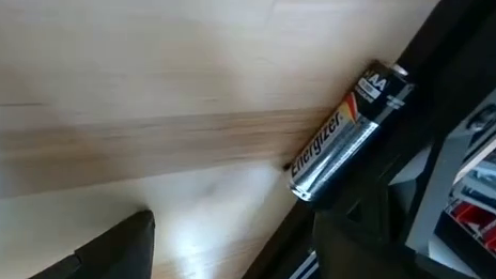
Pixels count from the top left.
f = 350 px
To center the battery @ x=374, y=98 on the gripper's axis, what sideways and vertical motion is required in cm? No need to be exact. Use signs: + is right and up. (4, 4)
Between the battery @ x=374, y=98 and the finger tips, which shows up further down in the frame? the finger tips
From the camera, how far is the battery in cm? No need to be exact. 10
